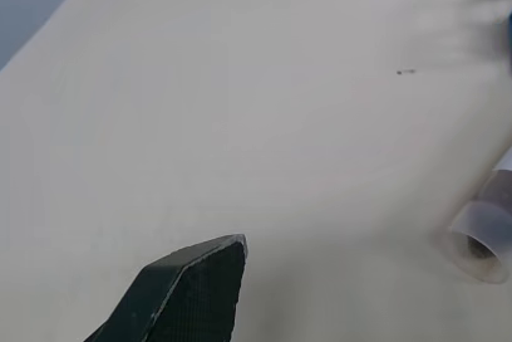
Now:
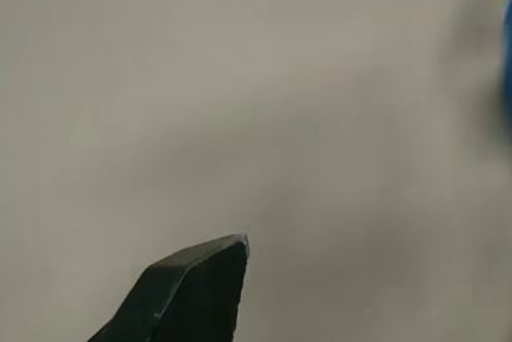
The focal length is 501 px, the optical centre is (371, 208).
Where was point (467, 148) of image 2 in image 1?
[471, 33]
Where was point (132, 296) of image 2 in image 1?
on the gripper
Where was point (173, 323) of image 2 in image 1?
on the gripper
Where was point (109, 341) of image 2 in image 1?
on the gripper
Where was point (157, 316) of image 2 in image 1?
on the gripper
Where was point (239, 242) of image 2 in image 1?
on the gripper
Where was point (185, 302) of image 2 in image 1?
on the gripper
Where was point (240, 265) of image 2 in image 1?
on the gripper
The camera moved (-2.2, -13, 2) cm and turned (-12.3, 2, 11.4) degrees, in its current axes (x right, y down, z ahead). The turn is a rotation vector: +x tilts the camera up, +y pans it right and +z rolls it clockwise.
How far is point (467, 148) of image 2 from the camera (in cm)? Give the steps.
Same point in image 1: (471, 33)
Lens distortion: small
Without the rotation = (471, 33) rotated by (12.3, -2, -11.4) degrees = (411, -115)
Disparity in y = -115 - 148 = -263 px
Pixels from centre = -115 - 208 = -323 px
Depth = (focal length × move down - pixels from centre × move ahead) / disparity = (501 × (-13) - (-323) × 2) / (-263) = (-6513 - (-646)) / (-263) = -5867 / (-263) = 22.3 cm
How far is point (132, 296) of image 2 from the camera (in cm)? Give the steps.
Same point in image 1: it moves with the camera, so can't triangulate
Depth by eye ≈ 7.0 cm
